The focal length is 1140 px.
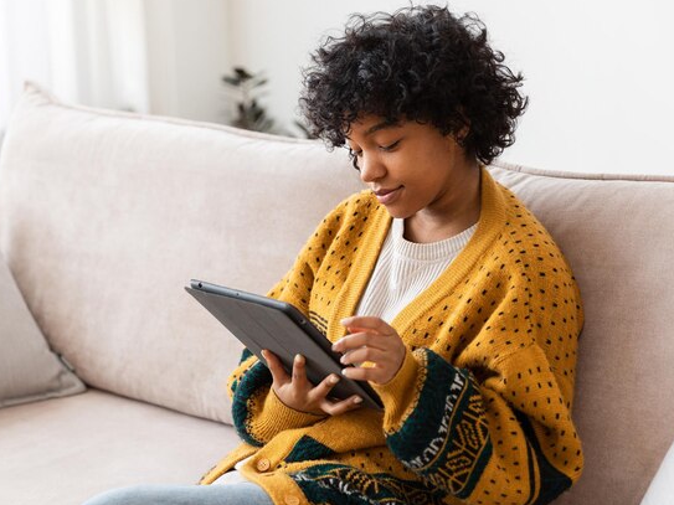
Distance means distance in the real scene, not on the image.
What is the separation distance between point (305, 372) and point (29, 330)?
0.84 meters

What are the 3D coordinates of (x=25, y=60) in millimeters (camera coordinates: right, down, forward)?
(-821, -507, 2997)

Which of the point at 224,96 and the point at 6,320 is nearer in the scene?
the point at 6,320

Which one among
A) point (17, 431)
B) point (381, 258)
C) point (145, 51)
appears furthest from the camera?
point (145, 51)

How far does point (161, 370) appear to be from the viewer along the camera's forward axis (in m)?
2.07

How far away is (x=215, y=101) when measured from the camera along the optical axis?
11.4 ft

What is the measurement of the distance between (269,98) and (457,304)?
207cm

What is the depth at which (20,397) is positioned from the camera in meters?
2.12

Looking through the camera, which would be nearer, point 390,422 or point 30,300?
point 390,422

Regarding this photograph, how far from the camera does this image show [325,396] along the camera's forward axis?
4.98ft

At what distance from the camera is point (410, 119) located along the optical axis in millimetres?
1458

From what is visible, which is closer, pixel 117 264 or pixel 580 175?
pixel 580 175

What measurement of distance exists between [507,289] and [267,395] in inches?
15.9

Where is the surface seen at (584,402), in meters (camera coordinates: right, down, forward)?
(0.34, 0.21, 1.57)

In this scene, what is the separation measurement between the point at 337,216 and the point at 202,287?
36 centimetres

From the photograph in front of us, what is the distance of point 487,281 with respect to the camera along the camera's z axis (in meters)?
1.46

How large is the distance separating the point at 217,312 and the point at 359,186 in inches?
17.6

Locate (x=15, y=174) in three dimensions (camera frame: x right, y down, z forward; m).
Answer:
(-0.65, -0.16, 2.31)

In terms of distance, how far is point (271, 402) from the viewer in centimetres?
159

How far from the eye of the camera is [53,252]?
2.23 m

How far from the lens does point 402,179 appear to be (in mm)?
1481

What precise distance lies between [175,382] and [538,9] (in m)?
1.36

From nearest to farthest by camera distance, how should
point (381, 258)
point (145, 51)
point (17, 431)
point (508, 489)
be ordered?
point (508, 489)
point (381, 258)
point (17, 431)
point (145, 51)
